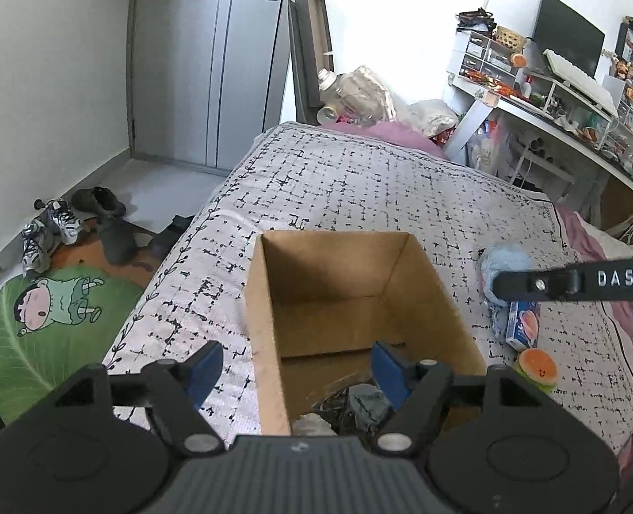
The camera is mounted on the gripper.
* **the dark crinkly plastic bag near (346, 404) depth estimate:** 24.2cm
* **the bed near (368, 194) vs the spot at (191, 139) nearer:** the bed near (368, 194)
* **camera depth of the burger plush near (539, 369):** 29.1cm
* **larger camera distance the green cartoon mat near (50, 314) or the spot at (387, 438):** the green cartoon mat near (50, 314)
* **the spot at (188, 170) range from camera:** 147.5cm
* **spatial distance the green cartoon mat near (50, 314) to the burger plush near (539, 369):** 111.6cm
